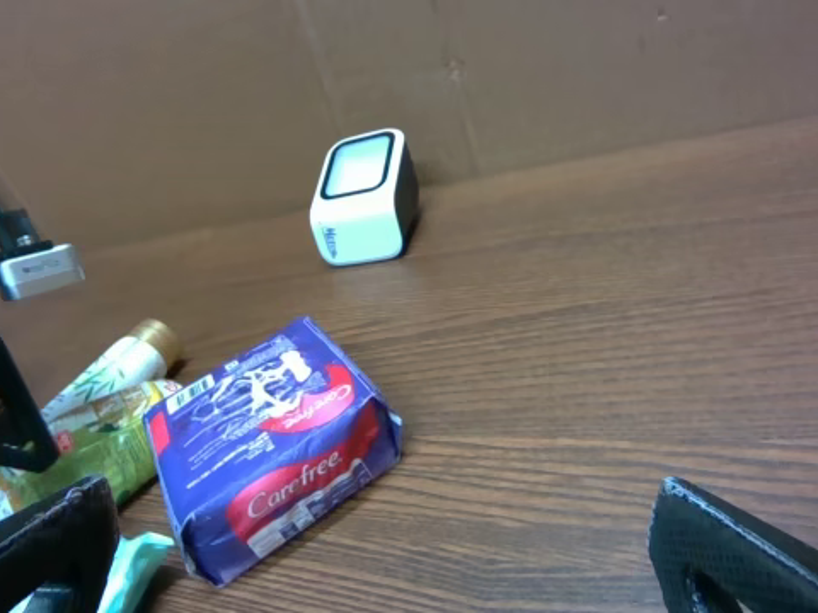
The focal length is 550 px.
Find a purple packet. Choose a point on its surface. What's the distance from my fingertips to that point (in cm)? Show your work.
Where the fingertips would meet: at (378, 507), depth ~ 9.5 cm
Purple packet: at (276, 435), depth ~ 29.5 cm
Forward = object depth - fingertip depth = 29.5 - 9.5 = 20.0 cm
Right of the fingertips ~ -5.5 cm
Down from the fingertips ~ 3.5 cm
Straight-line distance = sqrt(forward**2 + right**2 + down**2) = sqrt(20.0**2 + (-5.5)**2 + 3.5**2) = 21.0 cm
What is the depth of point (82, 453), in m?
0.353
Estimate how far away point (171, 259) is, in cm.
74.1
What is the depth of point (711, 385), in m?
0.297
